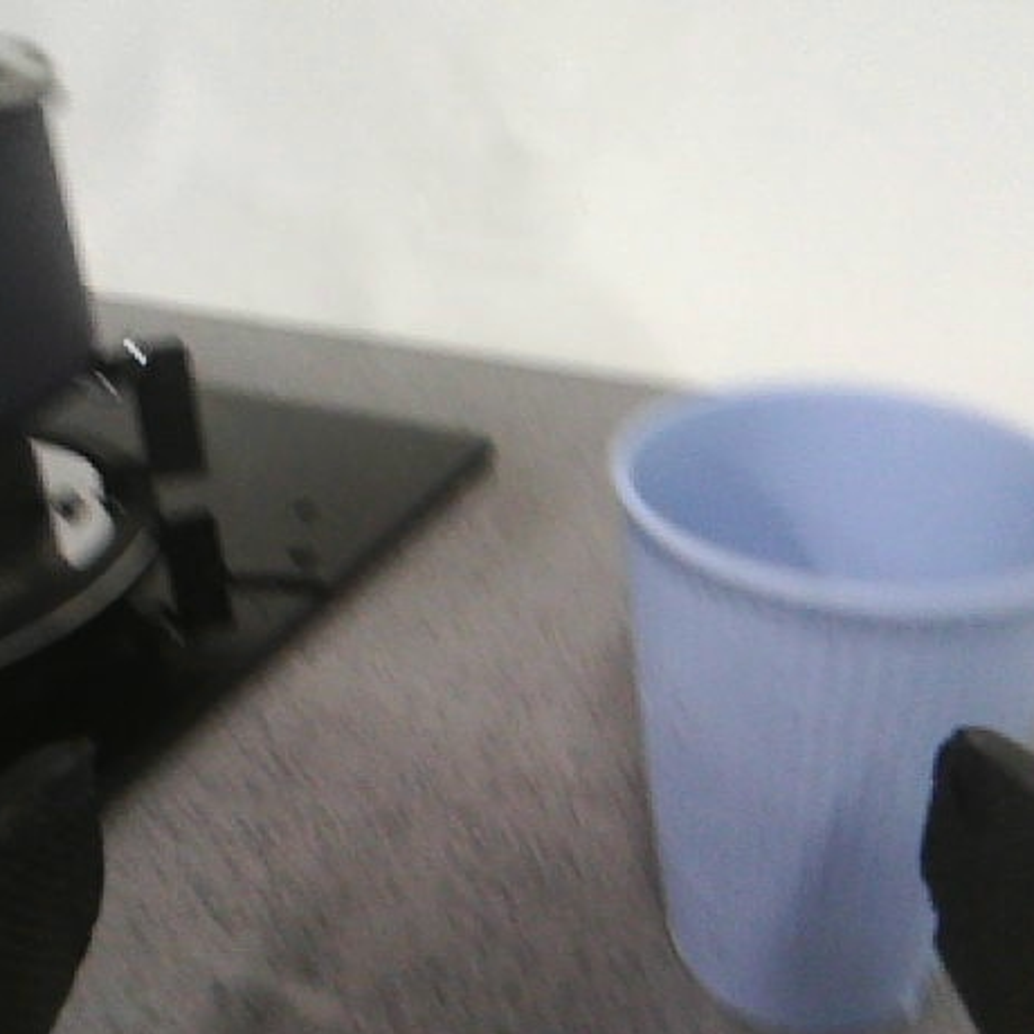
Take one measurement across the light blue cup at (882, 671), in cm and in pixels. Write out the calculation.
True span ≈ 12.6 cm
Opposite edges: (850, 390), (921, 998)
Apparent span = √((921 - 850)² + (998 - 390)²) = 612 px
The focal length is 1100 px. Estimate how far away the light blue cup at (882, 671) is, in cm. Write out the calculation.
Distance = focal length × true span / apparent span = 1100 × 12.6 / 612 = 22.6 cm
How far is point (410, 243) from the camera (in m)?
0.551
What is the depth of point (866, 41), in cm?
42.9
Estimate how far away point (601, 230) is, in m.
0.507
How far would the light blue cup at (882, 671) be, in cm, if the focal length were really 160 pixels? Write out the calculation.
Distance = focal length × true span / apparent span = 160 × 12.6 / 612 = 3.3 cm
